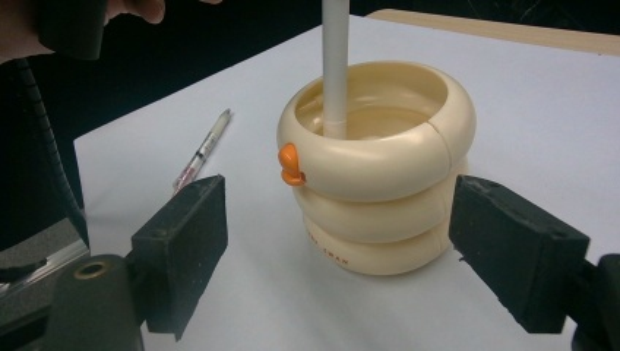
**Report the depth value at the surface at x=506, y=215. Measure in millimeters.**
Roughly 73 millimetres from the viewpoint.

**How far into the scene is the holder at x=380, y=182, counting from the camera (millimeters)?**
About 135 millimetres from the camera.

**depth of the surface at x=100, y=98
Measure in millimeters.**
Roughly 1015 millimetres.

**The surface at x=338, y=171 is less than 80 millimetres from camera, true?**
no

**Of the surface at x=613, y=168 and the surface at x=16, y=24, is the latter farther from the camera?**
no

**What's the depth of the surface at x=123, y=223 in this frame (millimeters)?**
Approximately 283 millimetres.

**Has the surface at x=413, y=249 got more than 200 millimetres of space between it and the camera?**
no

